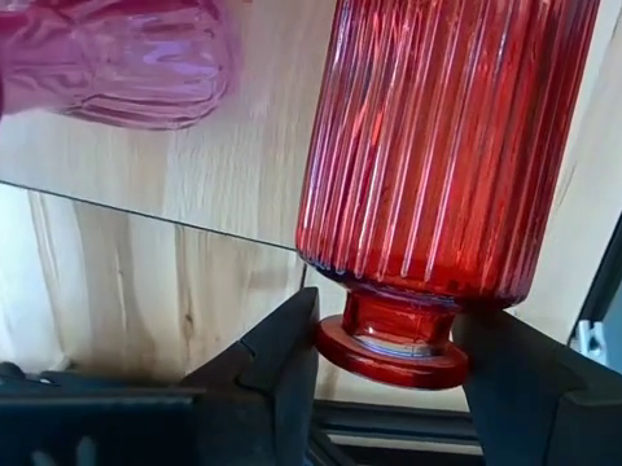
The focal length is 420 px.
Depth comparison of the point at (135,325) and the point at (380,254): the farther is the point at (135,325).
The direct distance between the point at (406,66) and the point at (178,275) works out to 28cm.
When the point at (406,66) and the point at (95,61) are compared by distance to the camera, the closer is the point at (406,66).
